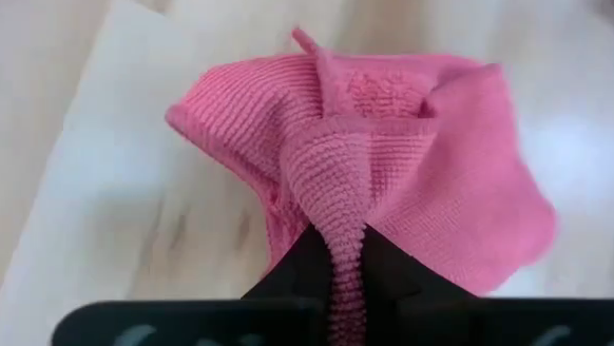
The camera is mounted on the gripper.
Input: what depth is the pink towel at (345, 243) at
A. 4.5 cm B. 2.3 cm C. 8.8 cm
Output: C.
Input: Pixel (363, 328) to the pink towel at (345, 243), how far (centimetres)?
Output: 2.0 cm.
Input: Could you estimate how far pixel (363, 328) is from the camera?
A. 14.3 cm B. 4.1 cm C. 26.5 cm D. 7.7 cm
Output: D.
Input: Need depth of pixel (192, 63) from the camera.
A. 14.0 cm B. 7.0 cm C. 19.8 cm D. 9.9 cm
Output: A.
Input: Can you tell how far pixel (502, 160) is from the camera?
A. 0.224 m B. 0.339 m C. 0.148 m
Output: C.
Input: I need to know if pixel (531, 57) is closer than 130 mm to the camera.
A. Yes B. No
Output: B.
